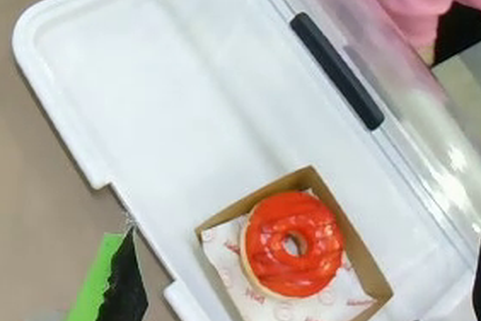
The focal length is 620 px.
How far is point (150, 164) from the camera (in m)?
0.53
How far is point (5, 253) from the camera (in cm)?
45.4
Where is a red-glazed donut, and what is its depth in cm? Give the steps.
Position in the image: (292, 221)
Edges: (291, 192), (291, 296)
Size in pixels = 296 - 192 = 104 px
Real size: about 9.0 cm
Distance from the camera = focal length * real size / size in pixels = 620 * 9.0 / 104 = 53.7 cm
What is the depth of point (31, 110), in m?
0.52
